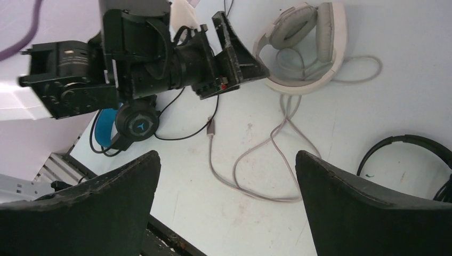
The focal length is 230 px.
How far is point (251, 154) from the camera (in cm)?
47.2
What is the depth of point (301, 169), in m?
0.135
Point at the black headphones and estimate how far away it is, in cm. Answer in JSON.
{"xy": [435, 146], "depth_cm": 34.5}
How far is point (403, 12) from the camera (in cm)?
47.0
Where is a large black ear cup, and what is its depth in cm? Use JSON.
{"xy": [137, 117], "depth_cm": 52.1}
